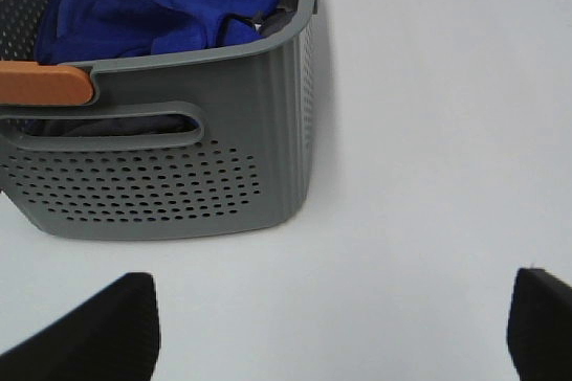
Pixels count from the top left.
(1) Gripper needs to go left or right to reach the orange handle grip?
Solution: left
(2) How close are the fingertips to the grey perforated basket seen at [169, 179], distance-wise, in m?
Solution: about 0.262 meters
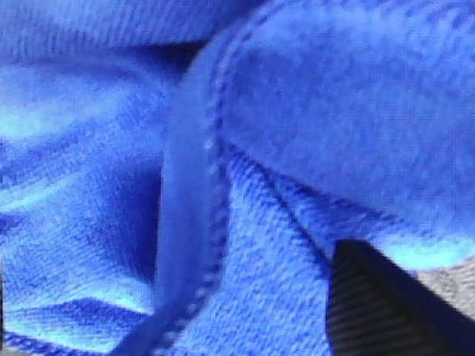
(3) How close are the fingertips to the stitched hem seen at [190, 216], distance-wise, in m?
Solution: about 0.025 meters
